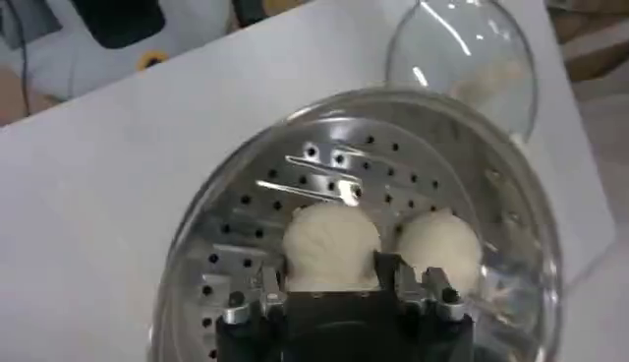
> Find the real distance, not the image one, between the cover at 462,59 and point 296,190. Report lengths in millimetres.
398 millimeters
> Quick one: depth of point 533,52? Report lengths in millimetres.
519 millimeters
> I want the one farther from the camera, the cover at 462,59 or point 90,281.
The cover at 462,59
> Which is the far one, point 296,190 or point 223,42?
Point 223,42
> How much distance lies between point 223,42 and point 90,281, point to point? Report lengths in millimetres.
304 millimeters
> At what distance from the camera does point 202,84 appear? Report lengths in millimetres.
374 millimeters
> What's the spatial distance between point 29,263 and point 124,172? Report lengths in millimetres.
124 millimeters
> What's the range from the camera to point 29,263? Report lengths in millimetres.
317 millimeters
